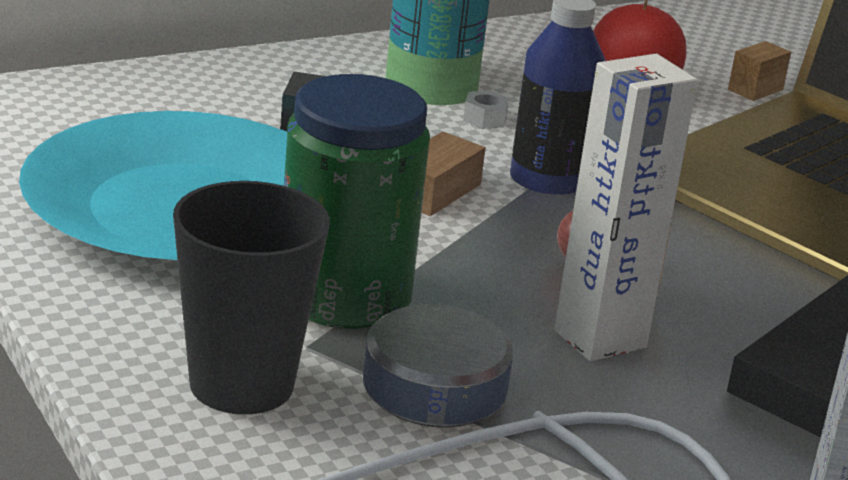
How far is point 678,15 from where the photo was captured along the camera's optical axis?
160.7 centimetres

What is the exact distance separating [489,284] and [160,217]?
0.740 ft

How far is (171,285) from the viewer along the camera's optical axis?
3.597 ft

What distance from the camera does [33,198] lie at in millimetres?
1132

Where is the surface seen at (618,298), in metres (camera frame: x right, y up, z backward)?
(0.117, -0.035, -1.048)

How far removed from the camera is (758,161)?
1312mm

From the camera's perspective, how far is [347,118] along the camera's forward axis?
1008 millimetres

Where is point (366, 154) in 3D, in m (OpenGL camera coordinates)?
(-0.033, 0.050, -1.008)

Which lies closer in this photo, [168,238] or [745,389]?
[745,389]

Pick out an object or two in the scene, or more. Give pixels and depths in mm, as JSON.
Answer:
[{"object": "cup", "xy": [247, 290], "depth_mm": 930}, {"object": "block", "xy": [759, 70], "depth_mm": 1435}]

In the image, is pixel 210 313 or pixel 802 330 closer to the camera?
pixel 210 313

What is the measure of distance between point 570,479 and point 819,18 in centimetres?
60.8

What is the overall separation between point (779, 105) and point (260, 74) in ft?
1.38

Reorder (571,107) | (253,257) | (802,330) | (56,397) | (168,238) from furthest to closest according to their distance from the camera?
(571,107) → (168,238) → (802,330) → (56,397) → (253,257)

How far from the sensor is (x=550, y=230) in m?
1.21

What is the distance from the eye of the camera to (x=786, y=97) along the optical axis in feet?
4.68

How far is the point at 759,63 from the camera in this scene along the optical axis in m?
1.43

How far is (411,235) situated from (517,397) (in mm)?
119
